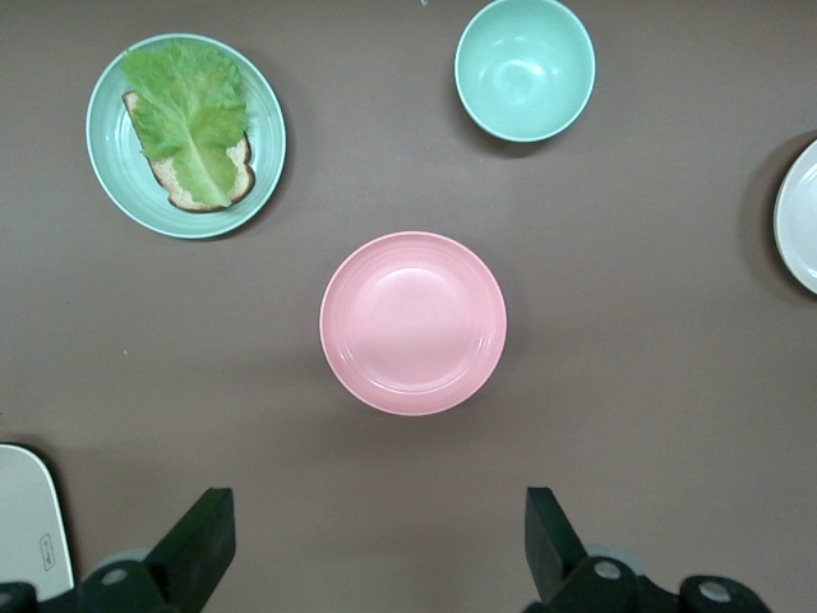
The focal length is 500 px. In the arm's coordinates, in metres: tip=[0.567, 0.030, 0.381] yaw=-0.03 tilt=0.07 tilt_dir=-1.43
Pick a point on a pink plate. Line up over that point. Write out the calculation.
Pink plate: pixel (412, 309)
Spot straight below the gripper: (399, 314)
Error right in the picture ≈ 0.015 m
Error up in the picture ≈ 0.005 m
Picture right, in the arm's axes = (cos(yaw), sin(yaw)) = (cos(-0.03), sin(-0.03)) = (1.000, -0.030)
Picture up, in the arm's axes = (-sin(yaw), cos(yaw)) = (0.030, 1.000)
Move = error right · picture right + error up · picture up = 0.015 · (1.000, -0.030) + 0.005 · (0.030, 1.000) = (0.015, 0.005) m
New position = tip + move = (0.567, 0.030) + (0.015, 0.005) = (0.582, 0.035) m
Distance to move = √(0.015² + 0.005²) = 0.016 m
Lined up before moving (within 0.02 m)? 0.016 < 0.02, so yes
